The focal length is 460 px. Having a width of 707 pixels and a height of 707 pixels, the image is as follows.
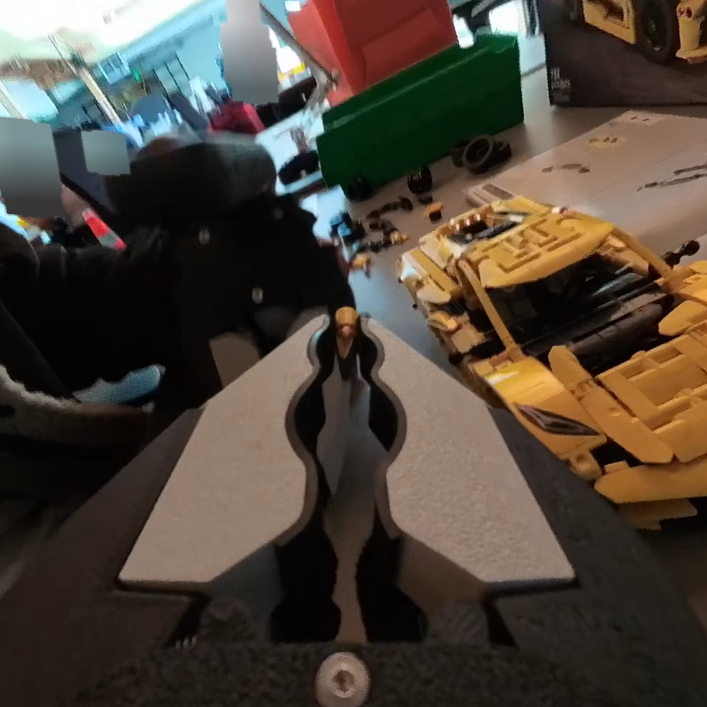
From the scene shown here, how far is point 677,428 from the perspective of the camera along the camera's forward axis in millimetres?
165

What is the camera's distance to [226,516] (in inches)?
2.83

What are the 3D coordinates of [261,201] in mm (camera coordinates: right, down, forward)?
(-47, -77, 235)

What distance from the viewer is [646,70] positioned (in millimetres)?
480

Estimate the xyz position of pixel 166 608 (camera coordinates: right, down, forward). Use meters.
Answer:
(-0.025, 0.034, 0.059)

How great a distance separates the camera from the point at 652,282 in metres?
0.223

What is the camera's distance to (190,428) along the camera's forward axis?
0.296 ft

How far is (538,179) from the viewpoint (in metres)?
0.458

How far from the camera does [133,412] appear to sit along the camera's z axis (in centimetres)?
40.2

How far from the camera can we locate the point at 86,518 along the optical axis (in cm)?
7.1

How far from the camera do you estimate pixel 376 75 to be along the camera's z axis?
3.593 ft

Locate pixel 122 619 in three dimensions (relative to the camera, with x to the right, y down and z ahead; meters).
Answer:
(-0.030, 0.035, 0.058)
